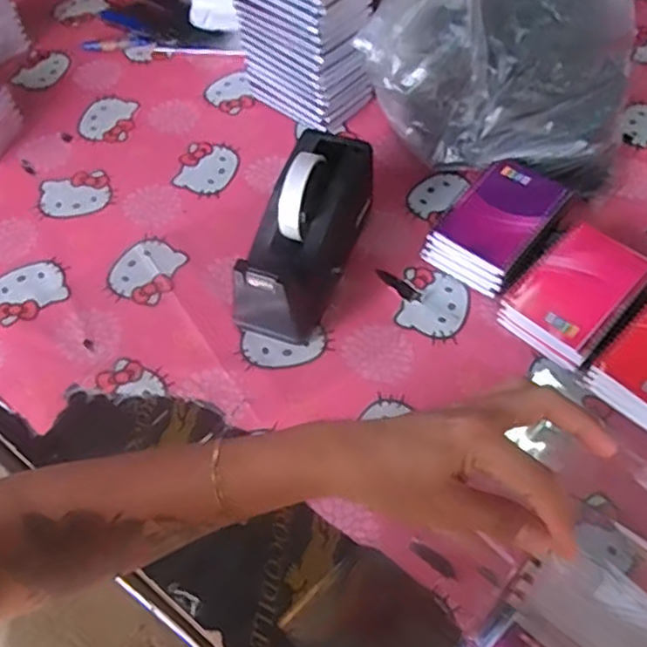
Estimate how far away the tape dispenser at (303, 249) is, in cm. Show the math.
Opposite edges: (346, 137), (257, 333)
Real size ≈ 21.1 cm
Apparent size = √((346 - 257)² + (333 - 137)²) = 215 px
Focal length ≈ 680 px
Depth = focal length · real size / apparent size = 680 · 21.1 / 215 = 66.7 cm
